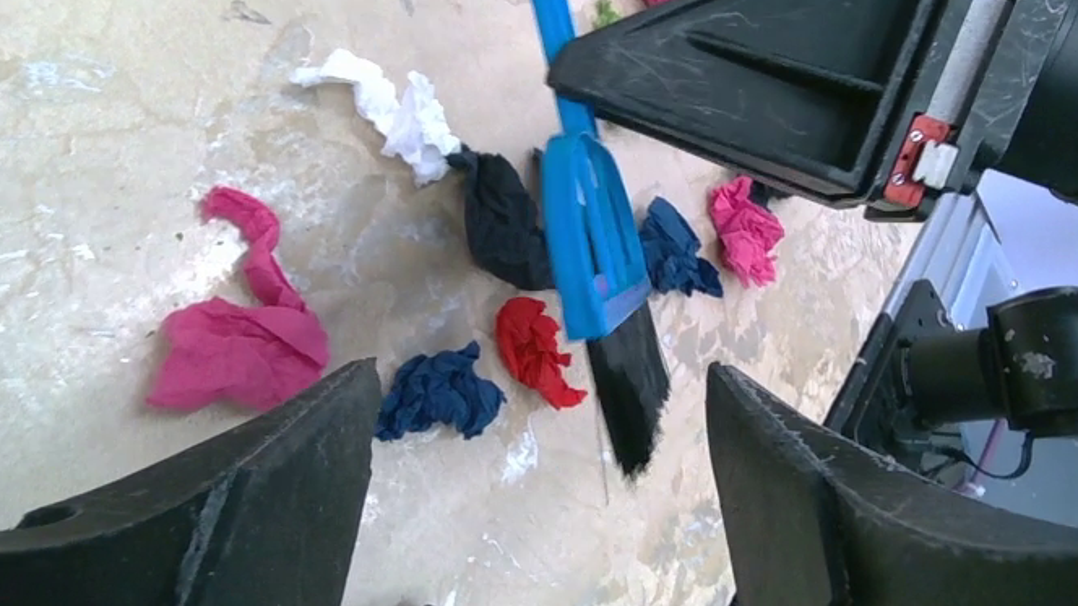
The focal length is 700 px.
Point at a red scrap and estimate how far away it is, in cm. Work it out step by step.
Location: (538, 350)
Edge pixels: (511, 298), (556, 407)
Apparent span = sqrt((556 - 511)^2 + (407 - 298)^2) = 118 px
Real span ≈ 5.1 cm
Distance from the camera = focal length * real span / apparent span = 700 * 5.1 / 118 = 30.3 cm
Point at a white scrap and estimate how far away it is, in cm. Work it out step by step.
Location: (385, 104)
Edge pixels: (329, 56), (451, 153)
Apparent span = sqrt((451 - 329)^2 + (153 - 56)^2) = 156 px
Real span ≈ 5.8 cm
Distance from the camera = focal length * real span / apparent span = 700 * 5.8 / 156 = 26.0 cm
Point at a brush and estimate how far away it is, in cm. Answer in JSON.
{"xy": [596, 216], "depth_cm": 16.2}
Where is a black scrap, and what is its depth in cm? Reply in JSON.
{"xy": [502, 216], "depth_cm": 29.6}
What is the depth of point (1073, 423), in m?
0.42
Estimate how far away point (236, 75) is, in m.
0.25
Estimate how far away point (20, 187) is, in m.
0.20
